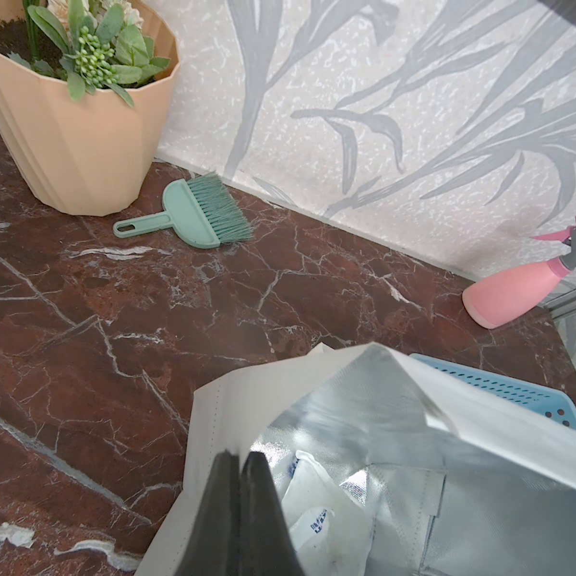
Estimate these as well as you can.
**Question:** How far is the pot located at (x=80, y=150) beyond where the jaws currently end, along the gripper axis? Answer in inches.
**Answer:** about 11.0 inches

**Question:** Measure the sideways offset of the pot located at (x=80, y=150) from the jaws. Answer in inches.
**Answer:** left by 6.2 inches

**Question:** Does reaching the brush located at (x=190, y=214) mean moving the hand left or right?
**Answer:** left

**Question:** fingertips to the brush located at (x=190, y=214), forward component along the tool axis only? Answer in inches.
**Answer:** about 16.1 inches

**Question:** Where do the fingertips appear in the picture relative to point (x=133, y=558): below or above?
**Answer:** above

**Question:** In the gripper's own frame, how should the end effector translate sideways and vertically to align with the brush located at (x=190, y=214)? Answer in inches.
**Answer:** left by 2.9 inches, then down by 1.6 inches

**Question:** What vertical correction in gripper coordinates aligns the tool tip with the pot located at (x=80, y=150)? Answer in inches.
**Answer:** up by 2.2 inches

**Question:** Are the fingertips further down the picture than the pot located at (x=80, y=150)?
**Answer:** yes

